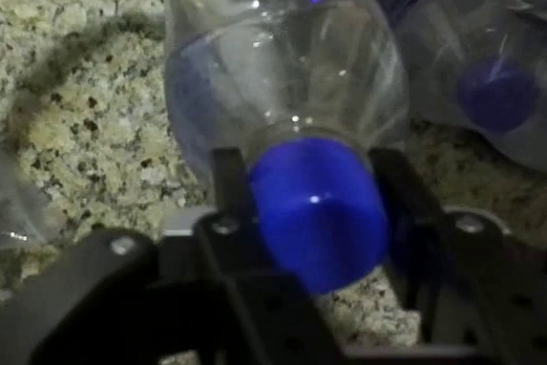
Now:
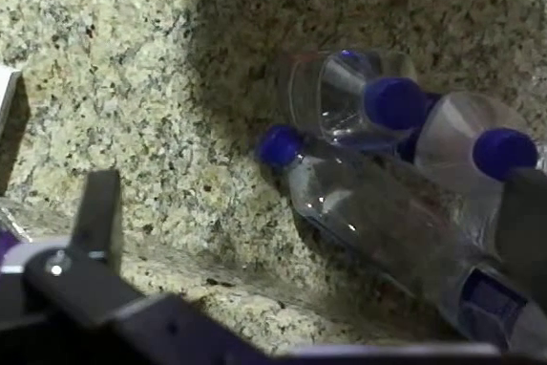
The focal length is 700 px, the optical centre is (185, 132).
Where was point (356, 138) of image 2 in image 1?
out of view
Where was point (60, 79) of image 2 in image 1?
out of view
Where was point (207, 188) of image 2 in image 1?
out of view
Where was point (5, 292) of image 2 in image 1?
on the gripper
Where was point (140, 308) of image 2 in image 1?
on the gripper
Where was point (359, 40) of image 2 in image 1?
out of view
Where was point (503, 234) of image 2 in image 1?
on the gripper
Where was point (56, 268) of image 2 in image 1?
on the gripper
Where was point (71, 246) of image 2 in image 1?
on the gripper
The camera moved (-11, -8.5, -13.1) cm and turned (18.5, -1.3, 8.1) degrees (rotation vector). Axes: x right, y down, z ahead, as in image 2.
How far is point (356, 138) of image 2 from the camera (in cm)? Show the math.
Same point in image 1: out of view, so can't triangulate
Depth ≈ 42.4 cm
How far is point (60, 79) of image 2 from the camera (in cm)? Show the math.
Same point in image 1: out of view, so can't triangulate
Depth ≈ 55.2 cm
